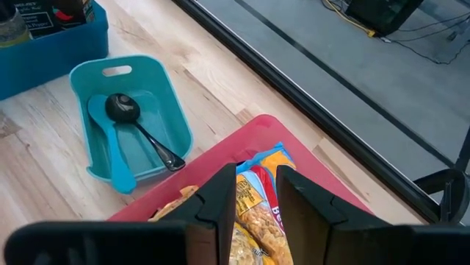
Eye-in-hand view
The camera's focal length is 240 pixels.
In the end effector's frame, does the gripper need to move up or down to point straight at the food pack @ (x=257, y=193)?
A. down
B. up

A. down

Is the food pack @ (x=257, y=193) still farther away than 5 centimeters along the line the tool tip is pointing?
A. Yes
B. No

A. Yes

